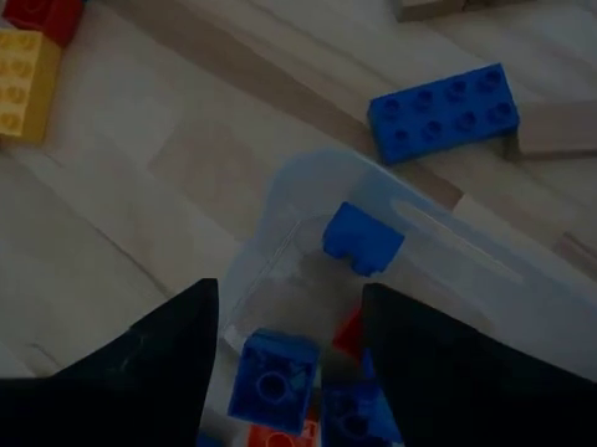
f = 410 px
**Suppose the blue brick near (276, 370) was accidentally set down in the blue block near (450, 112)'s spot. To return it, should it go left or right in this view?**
left

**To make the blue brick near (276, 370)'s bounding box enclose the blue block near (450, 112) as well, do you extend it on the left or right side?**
right

